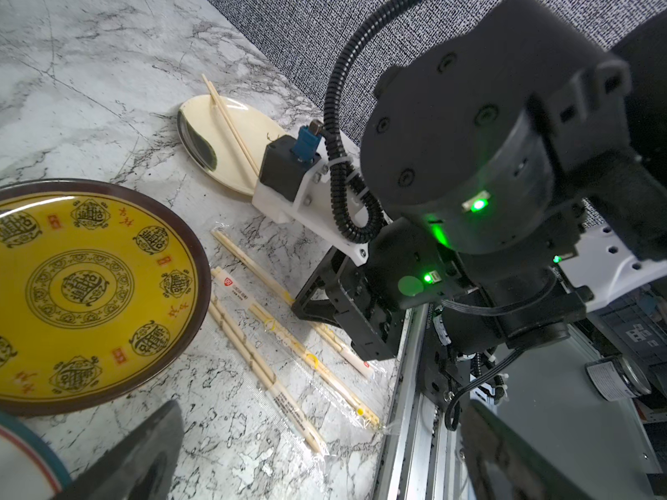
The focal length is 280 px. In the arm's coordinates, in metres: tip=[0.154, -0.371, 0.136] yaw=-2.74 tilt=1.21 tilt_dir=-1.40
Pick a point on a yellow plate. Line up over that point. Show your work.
Yellow plate: pixel (58, 280)
Going straight down, the gripper lands at: (216, 451)
Offset right in the picture ≈ -0.118 m
Offset up in the picture ≈ 0.077 m
Picture right, in the arm's axes = (cos(yaw), sin(yaw)) = (cos(-2.74), sin(-2.74)) = (-0.920, -0.391)
Picture up, in the arm's axes = (-sin(yaw), cos(yaw)) = (0.391, -0.920)
Move = offset right · picture right + offset up · picture up = -0.118 · (-0.920, -0.391) + 0.077 · (0.391, -0.920) = (0.139, -0.025) m
New position = tip + move = (0.154, -0.371) + (0.139, -0.025) = (0.293, -0.396) m
Length of the move = √(0.139² + (-0.025)²) = 0.141 m
Lined up to begin with (within 0.02 m)? 0.141 ≥ 0.02, so no
